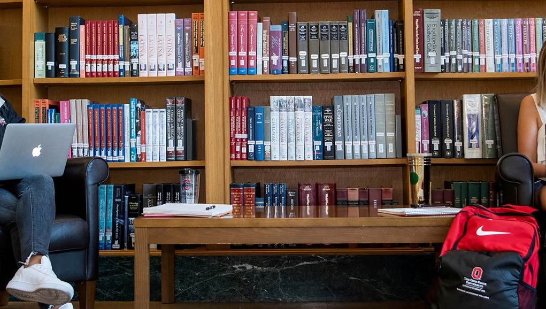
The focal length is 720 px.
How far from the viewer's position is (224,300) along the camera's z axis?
132 inches

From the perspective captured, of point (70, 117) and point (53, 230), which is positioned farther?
point (70, 117)

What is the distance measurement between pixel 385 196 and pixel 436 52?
73 centimetres

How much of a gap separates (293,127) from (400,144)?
52cm

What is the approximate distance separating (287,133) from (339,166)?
38 centimetres

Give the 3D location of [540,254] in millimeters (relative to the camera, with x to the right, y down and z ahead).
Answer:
(946, 354, 2573)

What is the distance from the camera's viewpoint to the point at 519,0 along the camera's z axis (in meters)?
3.70

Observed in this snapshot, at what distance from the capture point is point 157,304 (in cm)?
328

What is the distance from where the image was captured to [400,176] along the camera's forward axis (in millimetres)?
3698

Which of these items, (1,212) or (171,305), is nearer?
(1,212)

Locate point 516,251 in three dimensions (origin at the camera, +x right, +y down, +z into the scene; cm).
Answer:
(78, 31, 233)

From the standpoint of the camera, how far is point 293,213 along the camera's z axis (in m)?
2.76

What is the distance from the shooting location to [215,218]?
2.59 metres

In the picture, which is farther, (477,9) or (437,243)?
(477,9)

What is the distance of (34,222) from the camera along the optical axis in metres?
2.39

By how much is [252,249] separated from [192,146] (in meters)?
0.59

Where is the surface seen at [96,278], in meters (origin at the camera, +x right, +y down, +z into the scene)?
(-0.68, 0.47, 2.78)

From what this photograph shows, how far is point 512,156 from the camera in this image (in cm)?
269

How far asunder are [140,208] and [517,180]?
67.7 inches

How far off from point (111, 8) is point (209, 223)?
5.64ft

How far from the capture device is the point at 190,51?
3.51m
